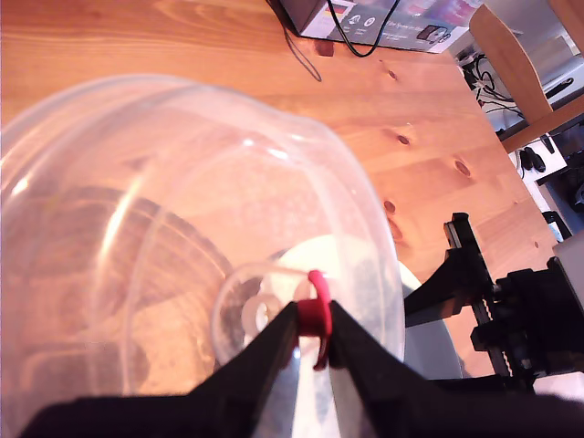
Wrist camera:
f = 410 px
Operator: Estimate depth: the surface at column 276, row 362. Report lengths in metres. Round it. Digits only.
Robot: 0.09
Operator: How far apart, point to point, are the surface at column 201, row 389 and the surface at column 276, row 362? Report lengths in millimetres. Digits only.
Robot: 17
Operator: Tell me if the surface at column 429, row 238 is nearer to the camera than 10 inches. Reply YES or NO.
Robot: NO
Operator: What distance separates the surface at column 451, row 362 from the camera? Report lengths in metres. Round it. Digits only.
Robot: 0.32
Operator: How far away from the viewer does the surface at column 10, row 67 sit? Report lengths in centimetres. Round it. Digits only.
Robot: 25
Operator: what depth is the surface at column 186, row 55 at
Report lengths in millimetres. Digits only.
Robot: 331
